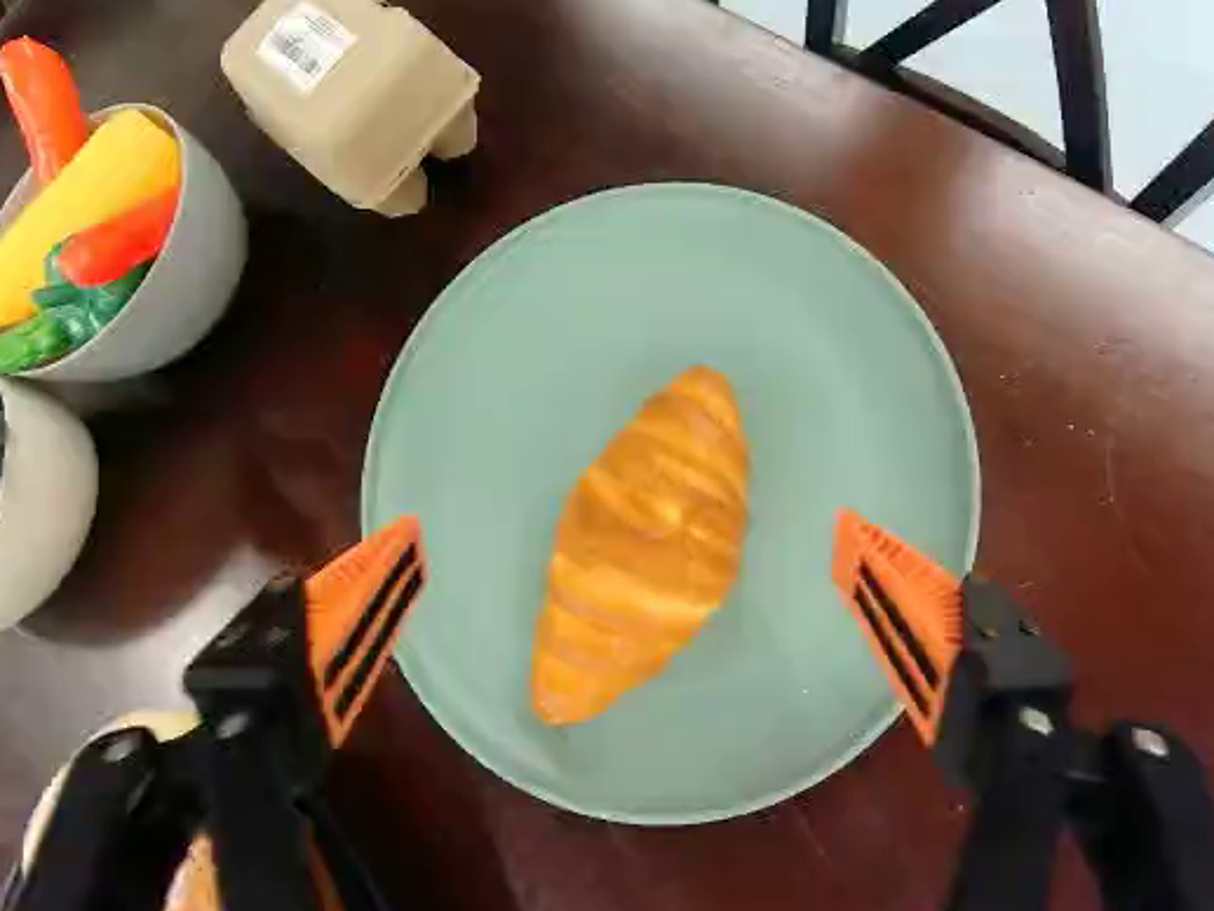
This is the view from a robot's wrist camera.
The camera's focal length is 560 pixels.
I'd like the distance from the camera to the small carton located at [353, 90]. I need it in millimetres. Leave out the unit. 267
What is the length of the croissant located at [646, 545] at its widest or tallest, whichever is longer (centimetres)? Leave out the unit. 12.4
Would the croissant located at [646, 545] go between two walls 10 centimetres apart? yep
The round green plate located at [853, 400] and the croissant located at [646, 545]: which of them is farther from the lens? round green plate
